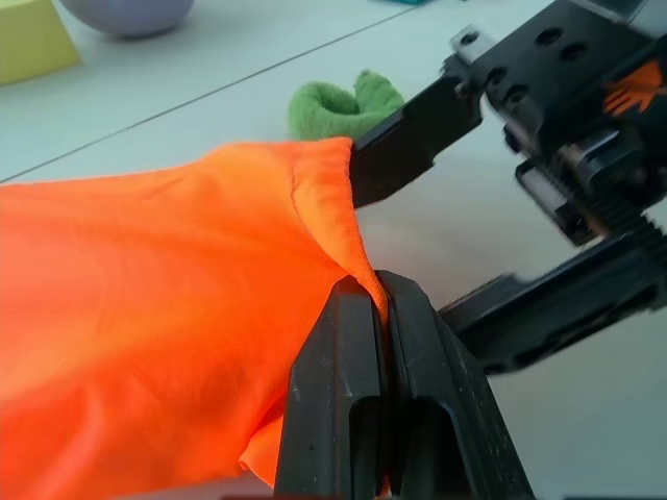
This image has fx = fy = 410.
### Give me the range from the camera to the spot at (596,94).
A) 17 cm B) 9 cm
B

### What's the camera depth reading for the spot at (471,115)?
A) 14 cm B) 9 cm
A

### What distance separates the spot at (666,147) from the camera?
A) 9 cm B) 16 cm
A

### Find the depth of the spot at (343,40).
A) 36 cm B) 54 cm
A

### What's the distance between the spot at (596,94) and the spot at (471,115)?
A) 8 cm B) 21 cm C) 13 cm D) 5 cm
D

### For this image, determine the depth of the spot at (237,92).
A) 43 cm B) 20 cm C) 64 cm D) 30 cm
D

